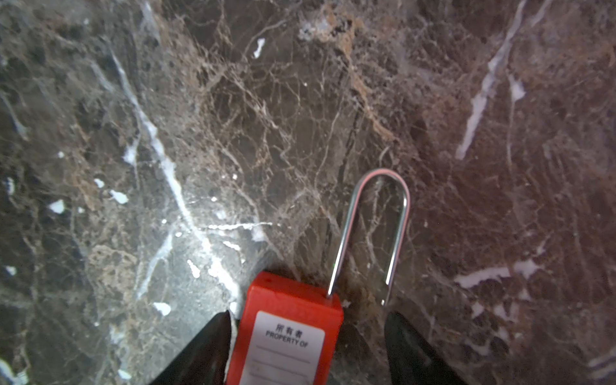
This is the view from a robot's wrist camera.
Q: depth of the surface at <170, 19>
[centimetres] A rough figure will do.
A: 11 centimetres.
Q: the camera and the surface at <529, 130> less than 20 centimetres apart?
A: Yes.
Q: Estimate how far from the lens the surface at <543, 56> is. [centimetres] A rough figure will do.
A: 11 centimetres.
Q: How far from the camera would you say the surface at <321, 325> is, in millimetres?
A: 84 millimetres.
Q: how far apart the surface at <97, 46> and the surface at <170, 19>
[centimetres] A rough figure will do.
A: 4 centimetres.
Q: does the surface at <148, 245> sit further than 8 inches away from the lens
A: No.
